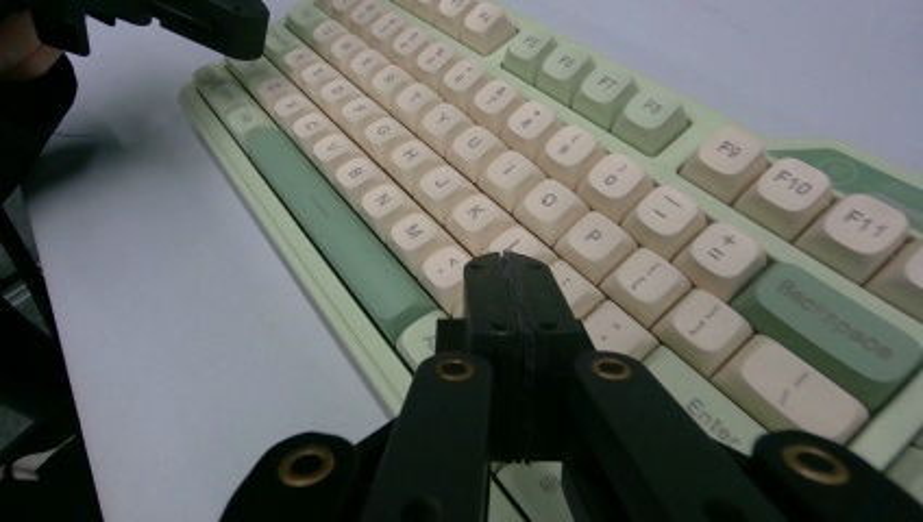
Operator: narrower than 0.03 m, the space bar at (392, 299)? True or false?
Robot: true
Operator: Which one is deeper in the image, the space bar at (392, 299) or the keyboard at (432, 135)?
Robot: Out of the keyboard at (432, 135) and the space bar at (392, 299), the one further from the camera is the keyboard.
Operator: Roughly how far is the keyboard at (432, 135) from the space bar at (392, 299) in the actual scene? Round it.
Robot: Measured in 3D, the distance from the keyboard at (432, 135) to the space bar at (392, 299) is 0.07 m.
